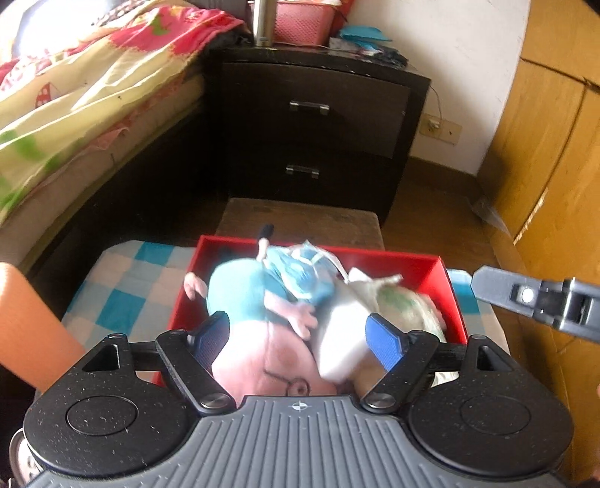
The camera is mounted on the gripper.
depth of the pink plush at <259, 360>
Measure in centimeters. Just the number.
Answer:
18.2
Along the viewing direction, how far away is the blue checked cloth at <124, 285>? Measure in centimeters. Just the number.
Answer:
31.0
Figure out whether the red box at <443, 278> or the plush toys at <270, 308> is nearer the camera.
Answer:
plush toys
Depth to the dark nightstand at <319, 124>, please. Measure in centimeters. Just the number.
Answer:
62.4
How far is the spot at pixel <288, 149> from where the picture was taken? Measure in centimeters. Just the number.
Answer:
69.4
